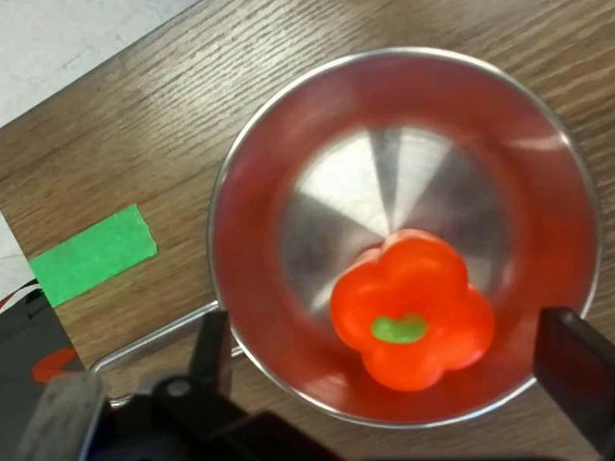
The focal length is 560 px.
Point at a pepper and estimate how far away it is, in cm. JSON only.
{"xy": [435, 299], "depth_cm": 19.6}
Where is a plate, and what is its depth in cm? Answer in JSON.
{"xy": [331, 185], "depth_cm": 24.0}
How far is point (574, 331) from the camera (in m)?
0.142
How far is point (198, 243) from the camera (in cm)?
25.9
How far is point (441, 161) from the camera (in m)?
0.228
